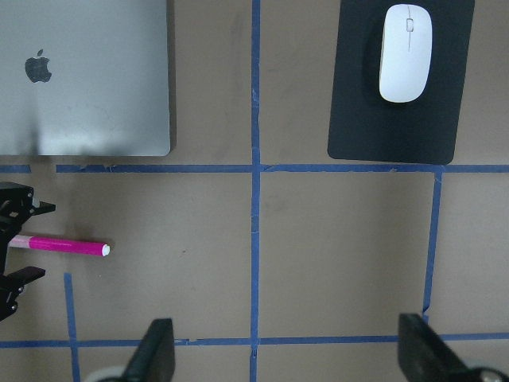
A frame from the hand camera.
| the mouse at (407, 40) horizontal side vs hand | Right |
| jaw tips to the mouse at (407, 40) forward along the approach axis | 29.3 centimetres |
